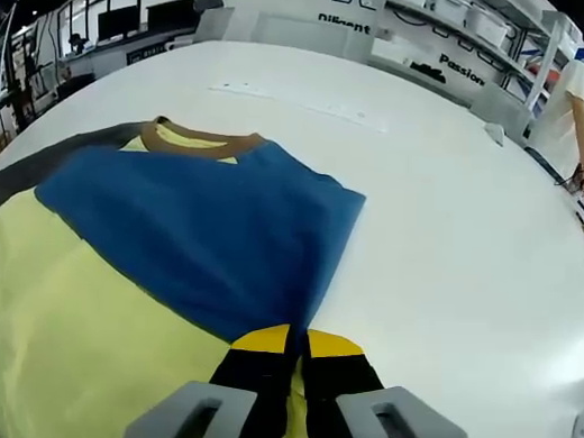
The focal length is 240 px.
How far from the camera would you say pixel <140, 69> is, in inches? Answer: 17.7
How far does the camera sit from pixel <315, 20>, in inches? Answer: 30.5
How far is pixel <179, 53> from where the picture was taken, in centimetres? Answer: 57.7
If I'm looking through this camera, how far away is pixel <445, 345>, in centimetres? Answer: 11.9
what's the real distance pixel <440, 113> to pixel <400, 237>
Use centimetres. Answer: 50.6
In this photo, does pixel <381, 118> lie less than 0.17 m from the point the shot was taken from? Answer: no
